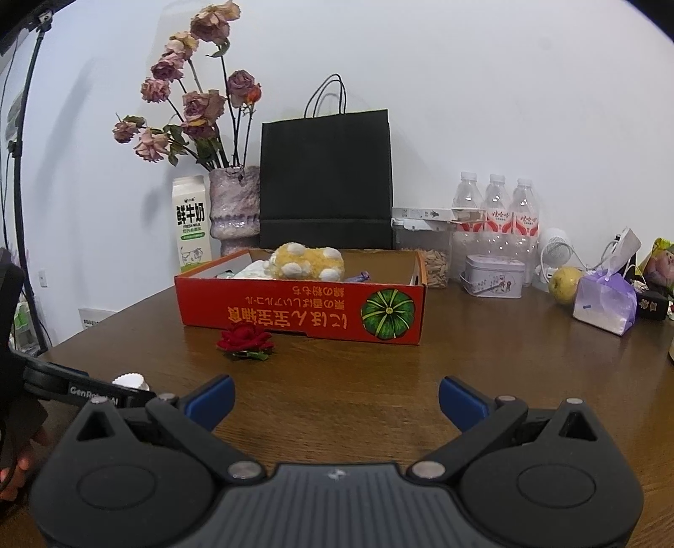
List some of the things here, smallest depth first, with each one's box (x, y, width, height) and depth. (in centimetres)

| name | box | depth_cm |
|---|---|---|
| white bottle cap | [112, 373, 38, 18] | 23.9 |
| red rose flower | [217, 322, 57, 31] | 31.2 |
| red cardboard box | [175, 250, 252, 94] | 33.5 |
| yellow plush toy | [264, 242, 80, 40] | 39.4 |
| red rose flower | [244, 84, 18, 21] | 40.6 |
| yellow pear | [548, 266, 36, 39] | 43.1 |
| white tin box | [461, 255, 64, 43] | 49.9 |
| small white fan | [536, 228, 39, 62] | 50.9 |
| clear plastic bottle | [510, 178, 29, 107] | 52.9 |
| black paper bag | [260, 110, 133, 139] | 53.5 |
| clear plastic bottle | [481, 174, 32, 82] | 54.1 |
| clear plastic bottle | [449, 172, 34, 109] | 56.4 |
| flower vase | [209, 166, 50, 90] | 56.5 |
| white milk carton | [172, 175, 40, 97] | 56.8 |

